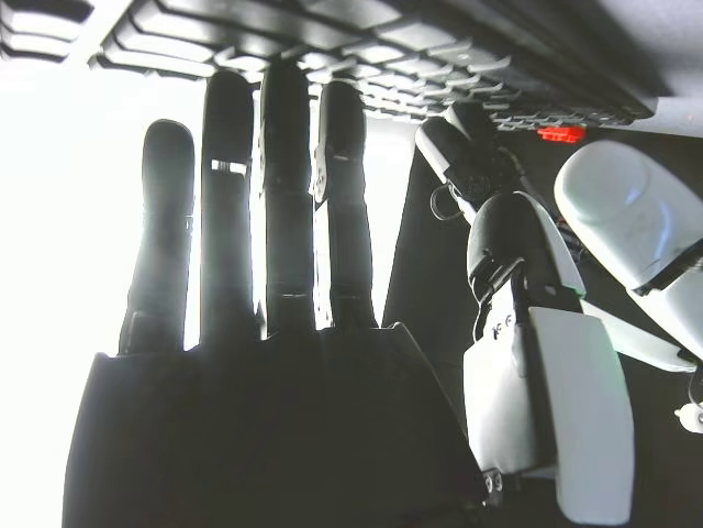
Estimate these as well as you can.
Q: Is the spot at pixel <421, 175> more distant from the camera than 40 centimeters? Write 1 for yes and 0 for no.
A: 1
